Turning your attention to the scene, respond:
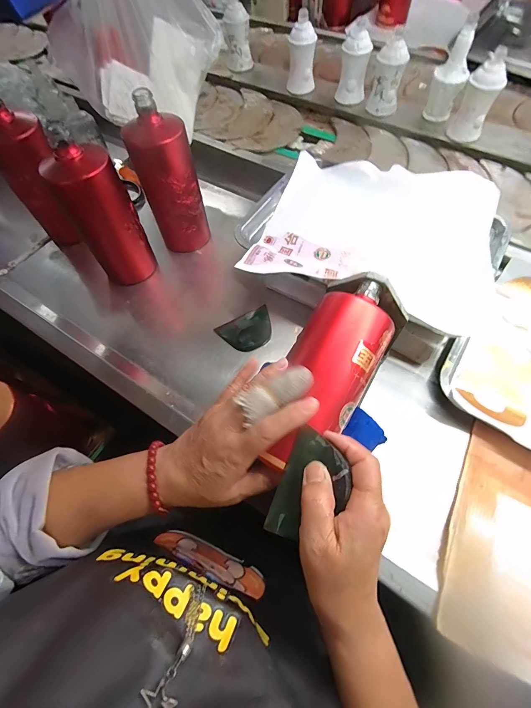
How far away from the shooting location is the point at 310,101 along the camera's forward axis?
0.68 meters

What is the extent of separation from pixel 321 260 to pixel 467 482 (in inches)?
13.01

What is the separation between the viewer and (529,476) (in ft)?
1.15

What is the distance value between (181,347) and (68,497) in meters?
0.26

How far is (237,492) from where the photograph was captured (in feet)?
0.89

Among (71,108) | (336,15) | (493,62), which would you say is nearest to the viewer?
(493,62)

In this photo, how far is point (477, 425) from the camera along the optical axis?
379 millimetres

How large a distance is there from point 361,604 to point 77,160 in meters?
0.51

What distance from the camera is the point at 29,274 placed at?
20.78 inches

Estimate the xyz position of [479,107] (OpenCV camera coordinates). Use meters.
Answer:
(0.374, -0.431, 0.546)

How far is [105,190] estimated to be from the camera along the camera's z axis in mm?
386

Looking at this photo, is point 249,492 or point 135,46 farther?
point 135,46

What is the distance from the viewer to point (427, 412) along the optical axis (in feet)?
1.32

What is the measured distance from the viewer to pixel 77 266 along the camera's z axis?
20.99 inches

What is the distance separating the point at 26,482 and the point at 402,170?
0.65 meters

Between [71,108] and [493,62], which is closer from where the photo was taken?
[493,62]

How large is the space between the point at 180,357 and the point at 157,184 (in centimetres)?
24.7

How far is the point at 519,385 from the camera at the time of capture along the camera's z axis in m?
0.40

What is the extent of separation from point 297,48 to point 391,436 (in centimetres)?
75.0

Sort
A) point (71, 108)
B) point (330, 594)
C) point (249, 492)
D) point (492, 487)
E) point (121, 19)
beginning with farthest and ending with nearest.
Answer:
point (71, 108), point (121, 19), point (492, 487), point (249, 492), point (330, 594)

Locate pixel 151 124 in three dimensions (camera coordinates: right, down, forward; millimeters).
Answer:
(-143, -289, 393)

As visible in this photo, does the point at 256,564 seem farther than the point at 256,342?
No

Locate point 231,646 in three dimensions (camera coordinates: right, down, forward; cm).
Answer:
(-2.2, 19.0, 20.3)
